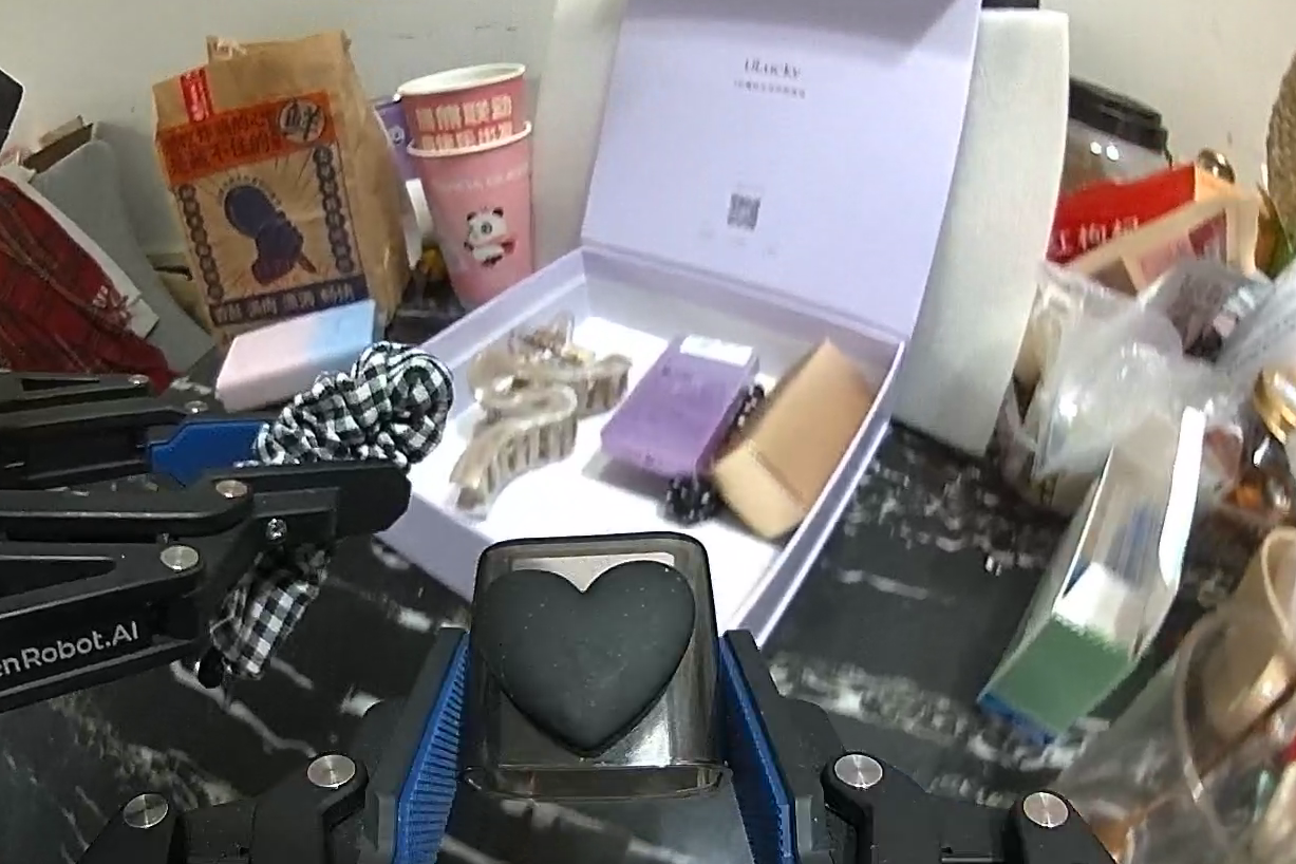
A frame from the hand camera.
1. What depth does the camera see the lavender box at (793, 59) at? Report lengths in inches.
12.0 inches.
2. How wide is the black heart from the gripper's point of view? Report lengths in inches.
1.3 inches.
